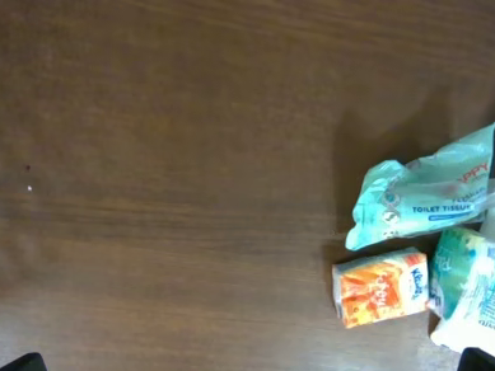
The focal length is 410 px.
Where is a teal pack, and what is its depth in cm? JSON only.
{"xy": [421, 191], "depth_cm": 30.9}
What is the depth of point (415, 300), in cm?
34.7
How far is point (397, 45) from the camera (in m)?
0.315
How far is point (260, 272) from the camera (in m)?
0.349
